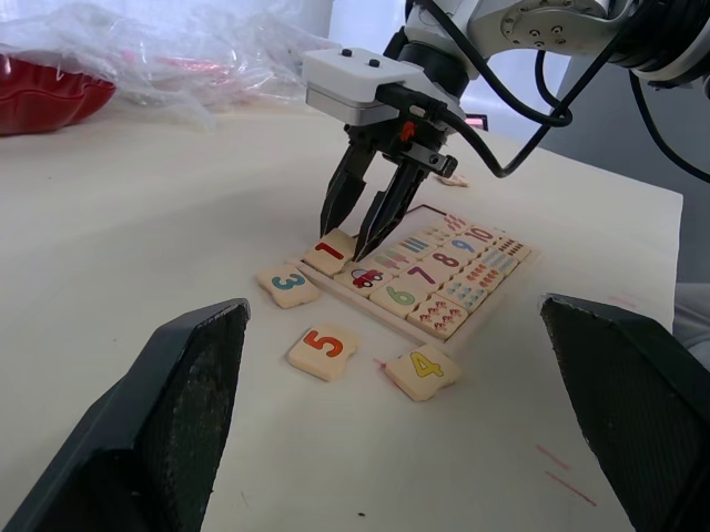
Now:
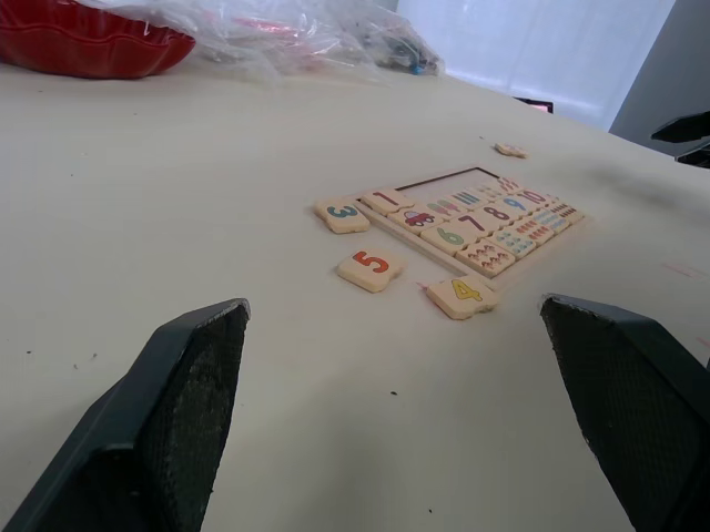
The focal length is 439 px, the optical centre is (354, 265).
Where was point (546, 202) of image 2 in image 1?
[493, 239]
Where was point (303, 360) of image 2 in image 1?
[257, 487]
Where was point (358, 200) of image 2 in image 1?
[302, 261]
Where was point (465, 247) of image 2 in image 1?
[416, 307]
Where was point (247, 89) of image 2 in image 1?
[177, 134]
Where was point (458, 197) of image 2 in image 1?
[406, 245]
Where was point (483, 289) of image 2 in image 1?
[442, 360]
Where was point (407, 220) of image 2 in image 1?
[355, 280]
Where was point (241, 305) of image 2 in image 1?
on the gripper
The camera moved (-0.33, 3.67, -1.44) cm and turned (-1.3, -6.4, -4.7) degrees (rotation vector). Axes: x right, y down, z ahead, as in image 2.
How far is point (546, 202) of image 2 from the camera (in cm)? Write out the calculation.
Same point in image 1: (493, 239)
Lens distortion: small
Corrected for the turn = (493, 239) rotated by (1.3, 6.4, 4.7) degrees = (552, 242)
Parallax in y = 242 - 202 = 40 px
Pixels from centre = 242 - 265 = -23 px
Depth = (focal length × move down - pixels from centre × move ahead) / parallax = (439 × 3.67 - (-23) × (-1.44)) / 40 = (1611.13 - 33.12) / 40 = 1578.01 / 40 = 39.5 cm
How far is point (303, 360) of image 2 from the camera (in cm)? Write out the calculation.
Same point in image 1: (257, 487)
Lens distortion: small
Corrected for the turn = (257, 487) rotated by (1.3, 6.4, 4.7) degrees = (291, 464)
Parallax in y = 464 - 360 = 104 px
Pixels from centre = 464 - 265 = 199 px
Depth = (focal length × move down - pixels from centre × move ahead) / parallax = (439 × 3.67 - 199 × (-1.44)) / 104 = (1611.13 - (-286.56)) / 104 = 1897.69 / 104 = 18.2 cm
